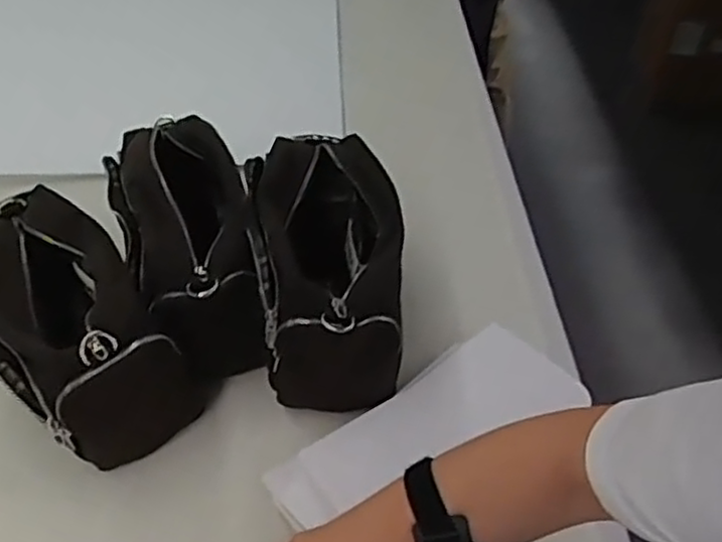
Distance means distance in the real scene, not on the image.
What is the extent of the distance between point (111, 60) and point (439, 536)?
1.357 meters

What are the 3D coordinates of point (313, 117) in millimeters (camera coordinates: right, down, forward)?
(-108, -349, 1633)

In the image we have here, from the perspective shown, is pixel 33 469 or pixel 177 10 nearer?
pixel 33 469

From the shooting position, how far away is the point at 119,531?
0.588 metres

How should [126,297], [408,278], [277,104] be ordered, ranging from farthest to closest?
[277,104]
[408,278]
[126,297]

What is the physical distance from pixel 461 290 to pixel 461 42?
0.353 metres

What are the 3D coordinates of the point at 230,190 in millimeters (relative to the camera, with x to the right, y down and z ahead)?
(-126, -77, 688)

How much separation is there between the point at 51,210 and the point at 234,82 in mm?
1020

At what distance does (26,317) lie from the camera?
1.976 ft

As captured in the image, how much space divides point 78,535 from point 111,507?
0.109ft

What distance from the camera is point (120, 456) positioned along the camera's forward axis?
0.626 metres

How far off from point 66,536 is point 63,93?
3.900ft

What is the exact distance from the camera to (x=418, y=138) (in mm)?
1021

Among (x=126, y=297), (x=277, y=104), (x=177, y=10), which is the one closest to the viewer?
(x=126, y=297)

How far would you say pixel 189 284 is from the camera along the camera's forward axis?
0.606 metres

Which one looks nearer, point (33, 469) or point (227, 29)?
point (33, 469)

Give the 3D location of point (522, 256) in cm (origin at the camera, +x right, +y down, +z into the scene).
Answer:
(22.9, -2.1, 103.3)

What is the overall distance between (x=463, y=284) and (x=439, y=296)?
0.041m

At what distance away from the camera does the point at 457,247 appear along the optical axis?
3.363 feet

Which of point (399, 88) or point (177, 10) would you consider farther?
point (177, 10)

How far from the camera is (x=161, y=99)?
1.585 metres

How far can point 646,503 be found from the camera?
36.3cm

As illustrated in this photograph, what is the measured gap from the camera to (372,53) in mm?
1035
